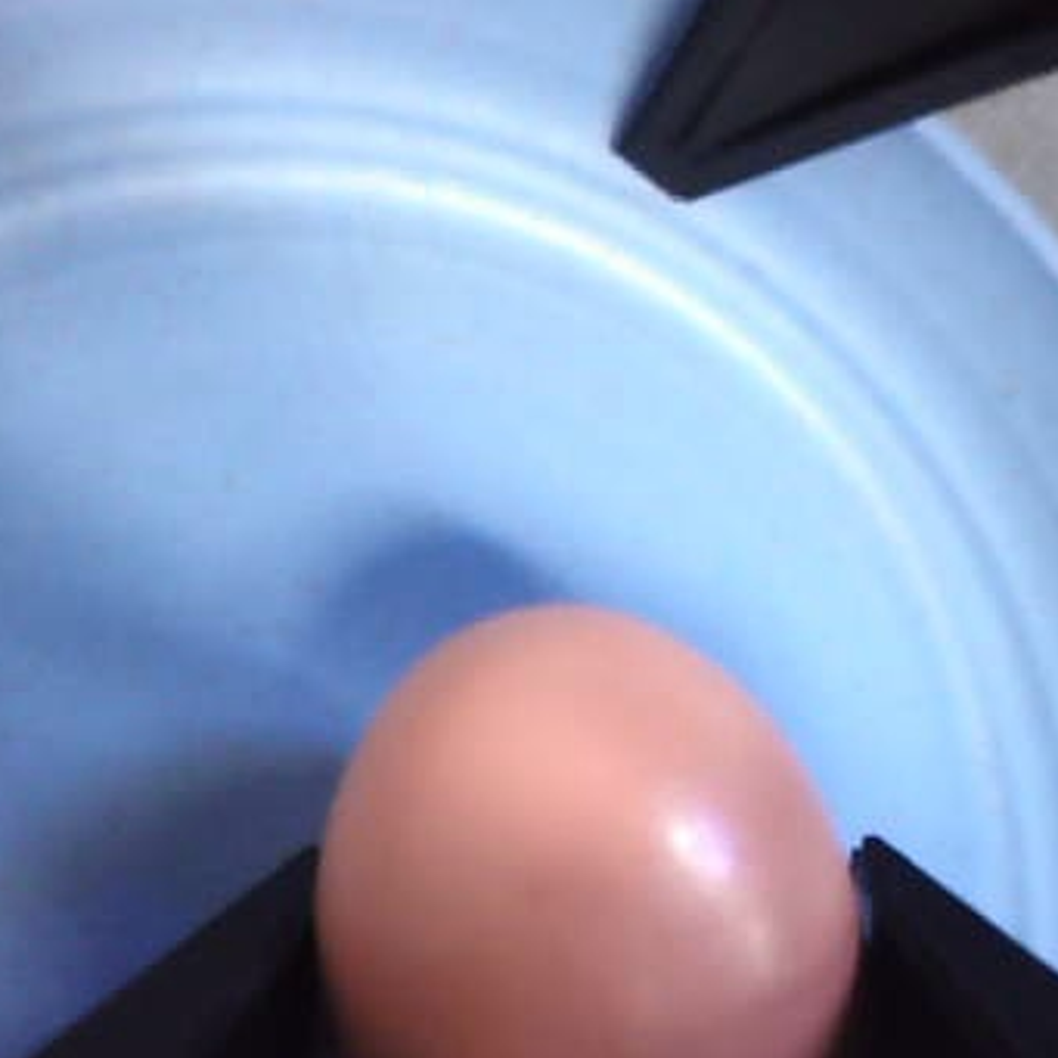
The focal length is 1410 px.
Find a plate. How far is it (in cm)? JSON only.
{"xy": [144, 302], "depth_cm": 14.3}
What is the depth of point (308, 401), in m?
0.149
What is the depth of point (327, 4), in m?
0.134
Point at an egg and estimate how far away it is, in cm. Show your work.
Position in the image: (591, 898)
Edge pixels: (321, 951), (858, 942)
Size in pixels = sqrt((858 - 321)**2 + (951 - 942)**2) = 537 px
True size ~ 3.9 cm
Distance from the camera = focal length * true size / size in pixels = 1410 * 3.9 / 537 = 10.2 cm
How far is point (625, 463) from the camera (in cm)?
16.1
